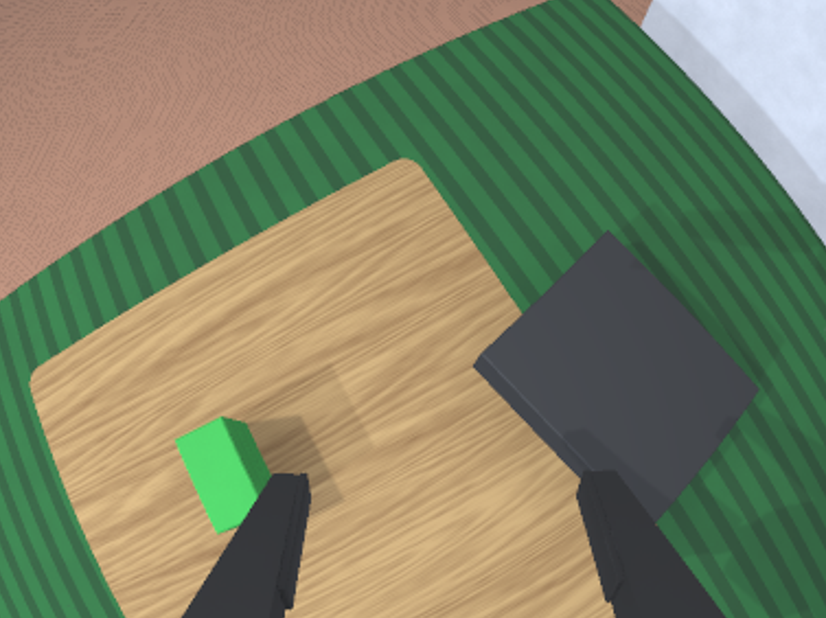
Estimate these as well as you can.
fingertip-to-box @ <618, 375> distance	14.4 centimeters.
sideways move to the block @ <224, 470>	Left 9.1 centimeters.
